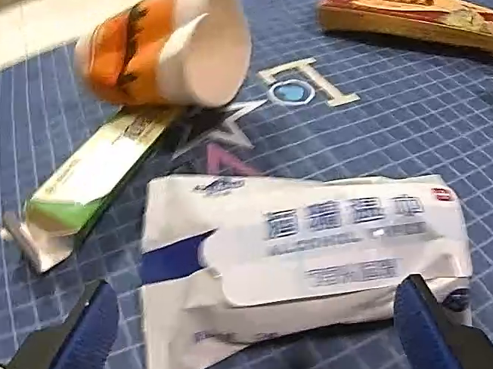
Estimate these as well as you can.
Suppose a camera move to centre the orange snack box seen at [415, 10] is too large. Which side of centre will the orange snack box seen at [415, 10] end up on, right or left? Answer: left
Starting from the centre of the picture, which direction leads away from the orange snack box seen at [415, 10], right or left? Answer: left
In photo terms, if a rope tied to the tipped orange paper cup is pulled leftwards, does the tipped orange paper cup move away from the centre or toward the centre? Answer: away from the centre
